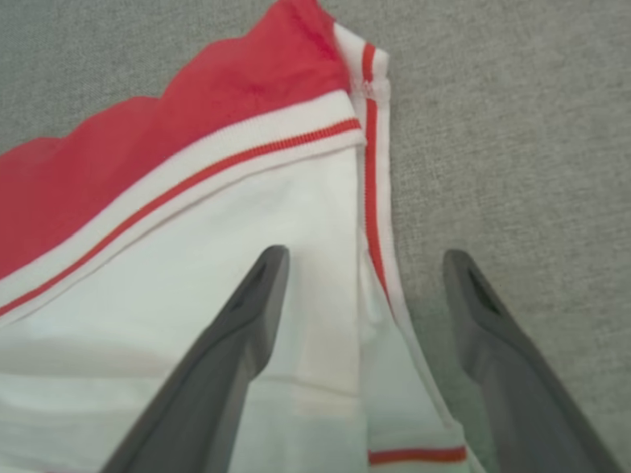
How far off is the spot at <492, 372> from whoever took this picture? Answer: About 7.1 cm.
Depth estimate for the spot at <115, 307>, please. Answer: I'd say 12.6 cm.
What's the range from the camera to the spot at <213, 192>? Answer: It's roughly 12.0 cm from the lens.
